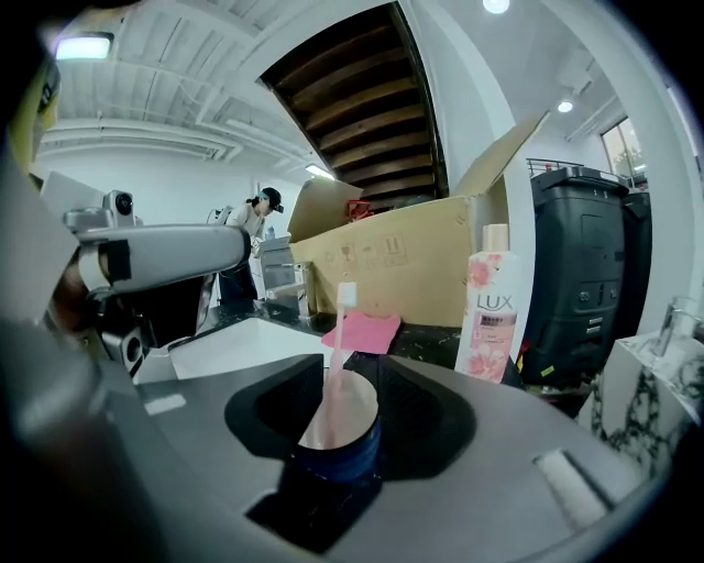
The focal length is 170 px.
Question: how far point (451,278) from point (485,291)
[millimetres] A rough figure will do.
Answer: I'd say 160 mm.

Question: I want to know how far point (424,139) is from the camera. [millimetres] A rough figure will do.
Answer: Looks like 1301 mm.

Question: How much more distant than point (211,227) is point (485,291) (millimetres)? A rough figure will do.
Answer: It's 94 mm deeper.

